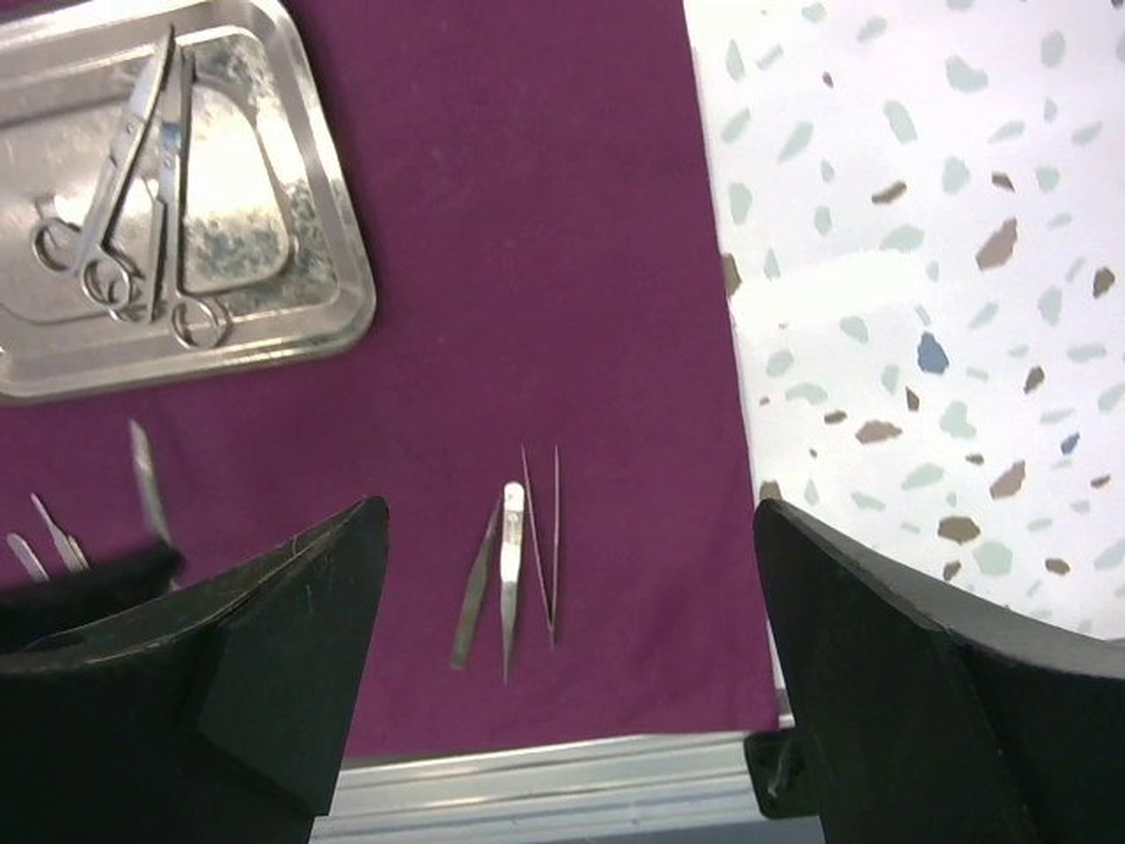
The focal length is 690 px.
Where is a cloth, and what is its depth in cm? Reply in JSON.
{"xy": [521, 141], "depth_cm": 29.6}
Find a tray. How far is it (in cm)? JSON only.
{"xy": [275, 245], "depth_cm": 32.4}
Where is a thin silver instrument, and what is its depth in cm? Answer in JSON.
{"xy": [514, 493], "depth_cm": 36.9}
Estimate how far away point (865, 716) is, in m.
0.092
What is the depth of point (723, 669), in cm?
40.6
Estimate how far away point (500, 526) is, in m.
0.378
